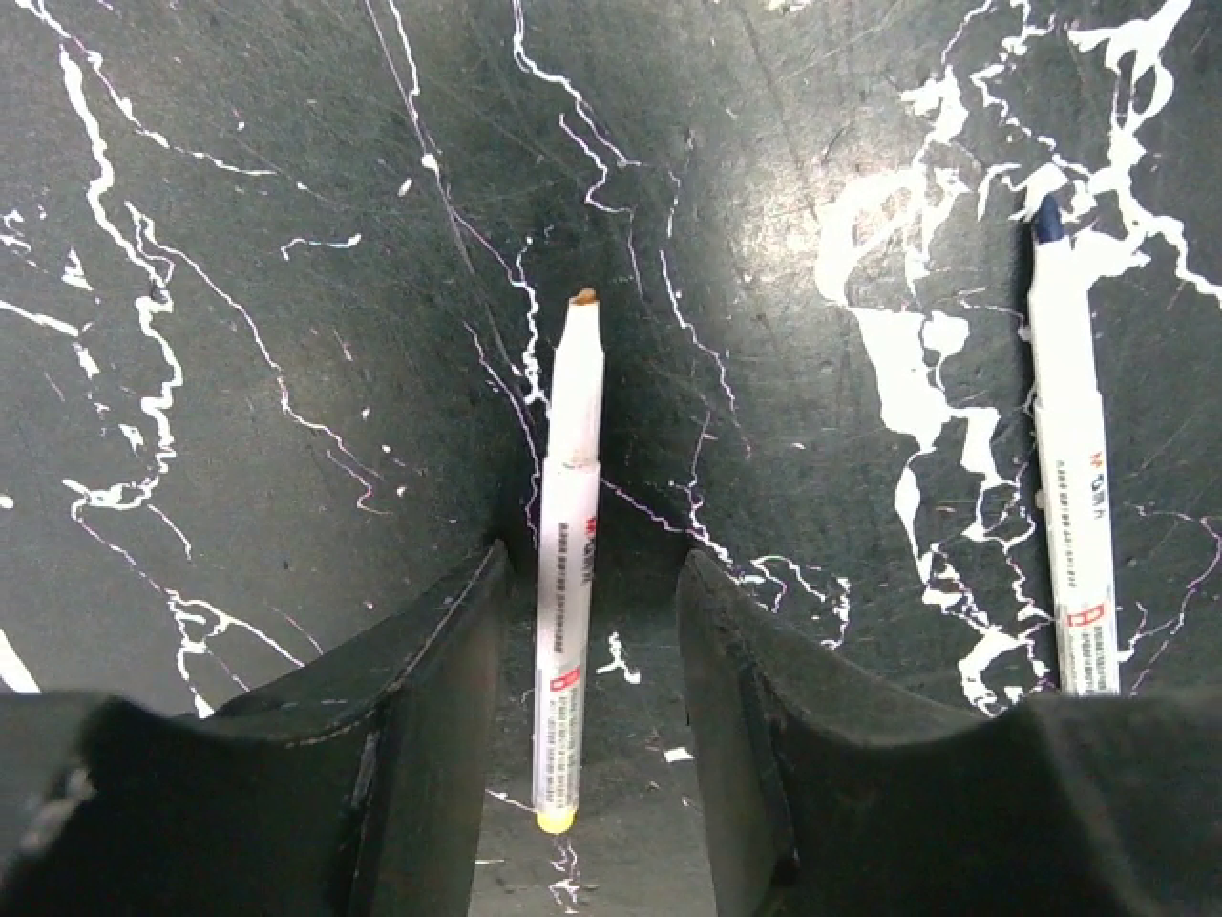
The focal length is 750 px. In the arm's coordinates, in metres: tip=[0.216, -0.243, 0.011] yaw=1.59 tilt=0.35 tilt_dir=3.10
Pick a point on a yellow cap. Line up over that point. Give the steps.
Yellow cap: pixel (554, 822)
Where the gripper would land: (588, 558)
Gap right in the picture ≈ -0.008 m
Gap up in the picture ≈ -0.071 m
Picture right, in the arm's axes = (cos(yaw), sin(yaw)) = (cos(1.59), sin(1.59)) = (-0.019, 1.000)
Picture up, in the arm's axes = (-sin(yaw), cos(yaw)) = (-1.000, -0.019)
Move = gap right × picture right + gap up × picture up = -0.008 × (-0.019, 1.000) + (-0.071) × (-1.000, -0.019) = (0.071, -0.007) m
New position = tip + move = (0.216, -0.243) + (0.071, -0.007) = (0.287, -0.250) m
Length of the move = √(0.071² + (-0.007)²) = 0.071 m
Lined up before moving (within 0.02 m)? 0.071 ≥ 0.02, so no
